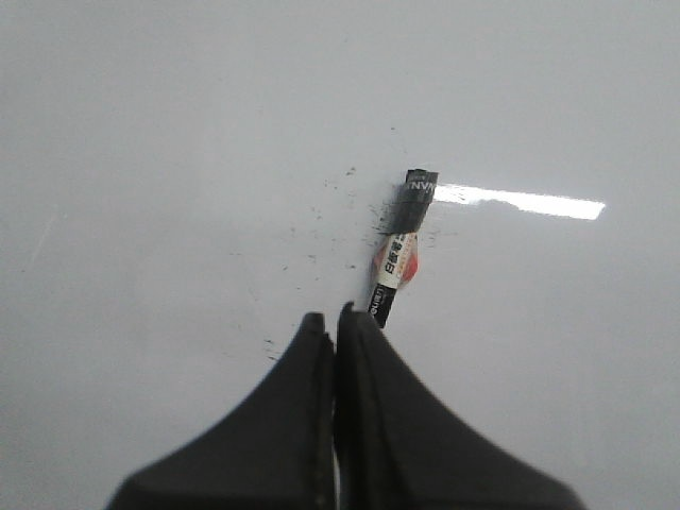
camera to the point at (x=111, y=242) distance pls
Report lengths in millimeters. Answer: approx. 399 millimeters
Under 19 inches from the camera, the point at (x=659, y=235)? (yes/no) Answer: yes
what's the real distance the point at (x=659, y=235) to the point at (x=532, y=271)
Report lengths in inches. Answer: approx. 3.4 inches
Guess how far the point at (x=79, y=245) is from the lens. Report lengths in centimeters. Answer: approx. 40.2 centimeters
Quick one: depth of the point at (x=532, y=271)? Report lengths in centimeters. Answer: approx. 36.3 centimeters
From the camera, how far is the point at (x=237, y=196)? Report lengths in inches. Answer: approx. 15.1 inches
